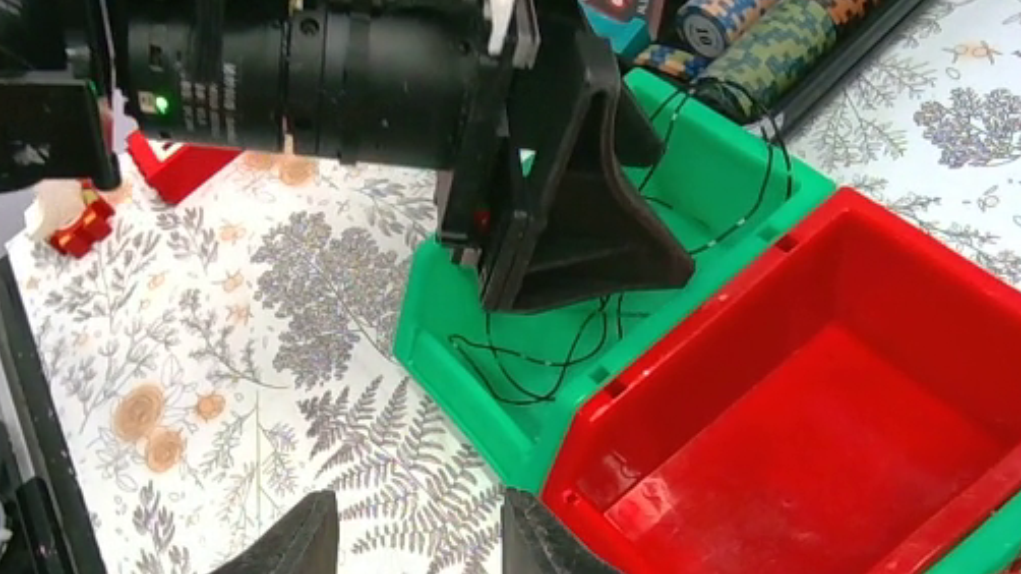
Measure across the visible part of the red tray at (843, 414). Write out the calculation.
Actual span ≈ 12.6 cm
Edges: (714, 297), (934, 561)
Span in the image = √((934 − 714)² + (561 − 297)²) = 344 px
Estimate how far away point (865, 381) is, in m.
0.35
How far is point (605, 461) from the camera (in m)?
0.35
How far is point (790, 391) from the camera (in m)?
0.36
